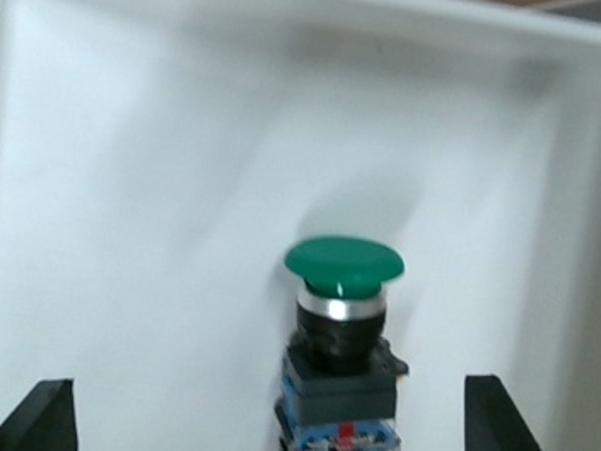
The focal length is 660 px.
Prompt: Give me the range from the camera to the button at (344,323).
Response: Roughly 216 mm.

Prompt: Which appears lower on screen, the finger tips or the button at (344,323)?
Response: The finger tips.

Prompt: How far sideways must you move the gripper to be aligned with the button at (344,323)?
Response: Right: 21 mm.

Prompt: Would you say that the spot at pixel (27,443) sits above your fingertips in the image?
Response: No.

